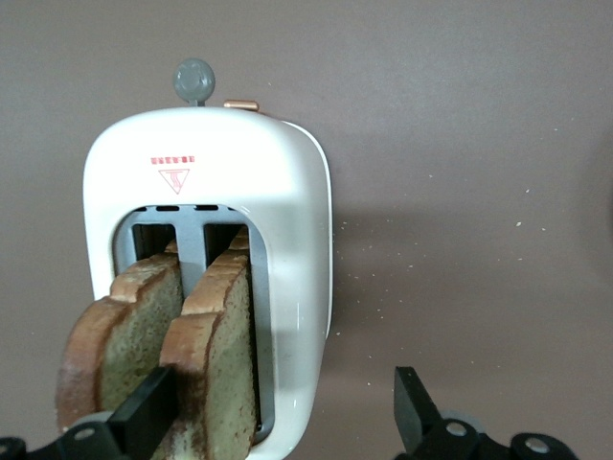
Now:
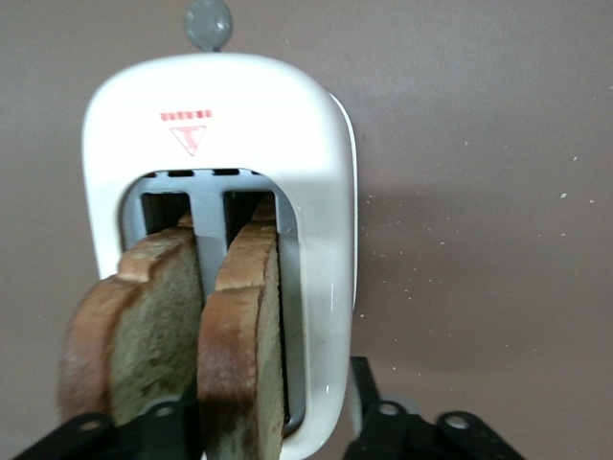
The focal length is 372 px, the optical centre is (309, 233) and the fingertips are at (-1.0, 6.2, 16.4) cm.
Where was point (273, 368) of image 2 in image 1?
[238, 381]
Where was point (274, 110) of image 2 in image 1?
[247, 156]
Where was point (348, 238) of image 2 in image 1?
[314, 264]
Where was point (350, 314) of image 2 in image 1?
[318, 332]
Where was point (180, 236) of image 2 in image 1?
[166, 262]
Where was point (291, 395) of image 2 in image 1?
[262, 404]
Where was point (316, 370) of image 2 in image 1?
[284, 381]
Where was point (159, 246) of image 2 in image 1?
[147, 271]
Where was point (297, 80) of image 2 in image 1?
[267, 131]
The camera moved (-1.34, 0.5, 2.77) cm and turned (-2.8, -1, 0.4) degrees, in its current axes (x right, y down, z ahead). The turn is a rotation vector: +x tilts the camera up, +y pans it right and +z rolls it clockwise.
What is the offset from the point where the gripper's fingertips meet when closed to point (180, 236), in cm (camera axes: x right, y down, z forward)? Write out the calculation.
Same point in image 1: (166, 262)
Lens distortion: small
Without the rotation = (166, 262) rotated by (2.8, 1, -0.4) degrees = (174, 245)
Disparity in y = 245 − 236 = 9 px, too small to triangulate
Depth ≈ 17.8 cm
Right of the camera = (x − centre x) × depth ÷ focal length = (180 − 309) × 17.8 ÷ 372 = -6.2 cm
Down from the camera = (y − centre y) × depth ÷ focal length = (236 − 233) × 17.8 ÷ 372 = 0.1 cm
From the fingertips = (right, down, depth) − fingertips = (-6.2, 0.1, 17.8) − (-1.0, 6.2, 16.4) = (-5.2, -6.1, 1.4) cm
Between the fingers? no
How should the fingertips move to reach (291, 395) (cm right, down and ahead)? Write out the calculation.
Same point in image 1: (262, 404)
Lens distortion: small
Without the rotation = (262, 404) rotated by (2.8, 1, -0.4) degrees = (271, 382)
Disparity in x = 271 − 291 = -20 px
Pixels from centre = 271 − 309 = -38 px
Depth = (focal length × move right − pixels from centre × move ahead) ÷ disparity = (372 × (-1.34) − (-38) × 2.77) ÷ (-20) = (-498.48 − (-105.26)) ÷ (-20) = -393.22 ÷ (-20) = 19.7 cm
Right of the camera = (x − centre x) × depth ÷ focal length = (291 − 309) × 19.7 ÷ 372 = -1.0 cm
Down from the camera = (y − centre y) × depth ÷ focal length = (395 − 233) × 19.7 ÷ 372 = 8.6 cm
From the fingertips = (right, down, depth) − fingertips = (-1.0, 8.6, 19.7) − (-1.0, 6.2, 16.4) = (0.0, 2.4, 3.3) cm
Between the fingers? no
